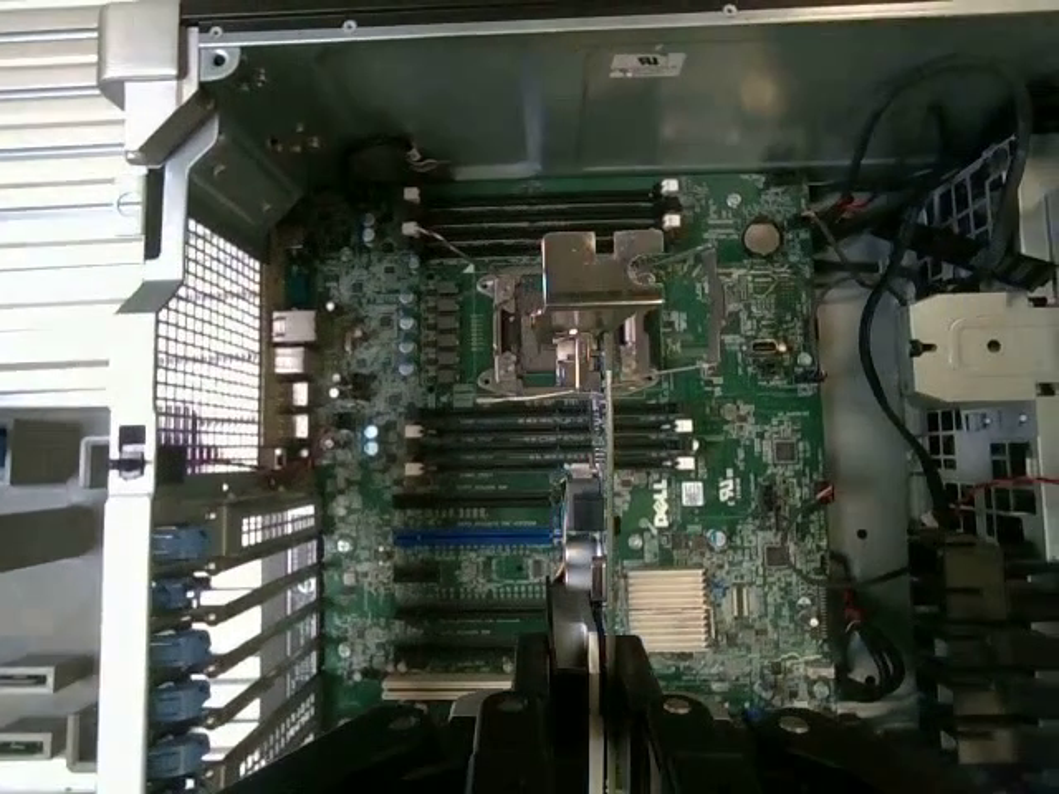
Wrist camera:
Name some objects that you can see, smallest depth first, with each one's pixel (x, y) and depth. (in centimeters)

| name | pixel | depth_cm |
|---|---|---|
| black cable | [940, 505] | 33.8 |
| black cable | [884, 652] | 34.8 |
| silver heatsink | [669, 609] | 35.7 |
| black cable | [826, 583] | 35.7 |
| green motherboard | [447, 440] | 37.0 |

